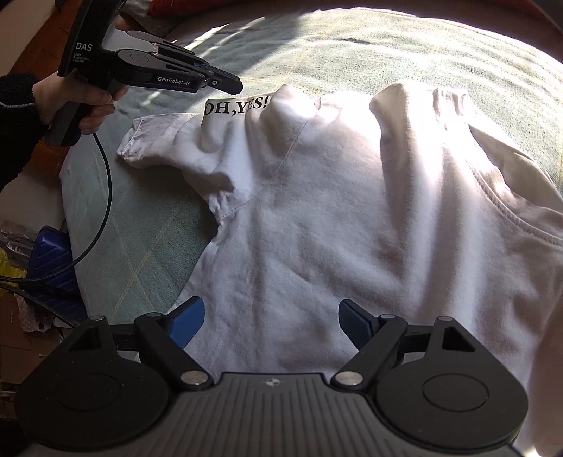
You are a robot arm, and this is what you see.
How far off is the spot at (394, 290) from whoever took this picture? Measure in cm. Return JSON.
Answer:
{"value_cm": 17.1}
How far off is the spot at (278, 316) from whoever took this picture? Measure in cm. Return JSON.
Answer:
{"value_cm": 20.6}
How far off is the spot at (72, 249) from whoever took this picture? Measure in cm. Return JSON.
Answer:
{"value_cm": 47.6}
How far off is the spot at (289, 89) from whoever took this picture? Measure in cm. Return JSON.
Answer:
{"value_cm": 26.0}
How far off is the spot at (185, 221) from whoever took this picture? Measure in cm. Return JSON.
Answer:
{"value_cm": 29.5}
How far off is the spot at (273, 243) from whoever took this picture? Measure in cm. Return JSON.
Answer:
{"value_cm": 22.8}
